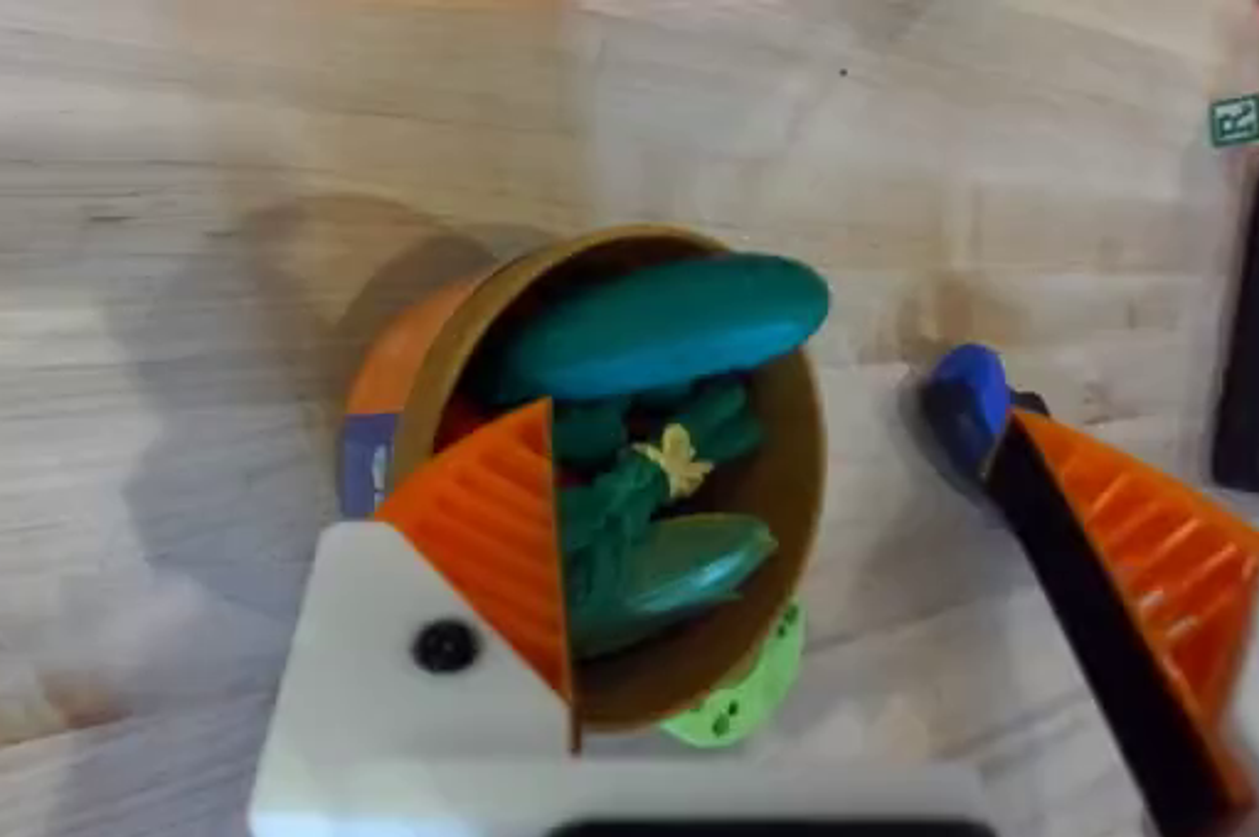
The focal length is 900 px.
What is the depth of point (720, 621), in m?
0.29
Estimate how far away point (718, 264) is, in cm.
24.8
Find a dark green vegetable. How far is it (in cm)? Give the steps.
Location: (663, 326)
Endpoints: (500, 367), (826, 286)
Size in the image = sqrt((826 - 500)^2 + (367 - 286)^2) = 336 px
Real size: about 9.3 cm
Distance = focal length * real size / size in the image = 900 * 9.3 / 336 = 24.9 cm
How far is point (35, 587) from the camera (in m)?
0.25
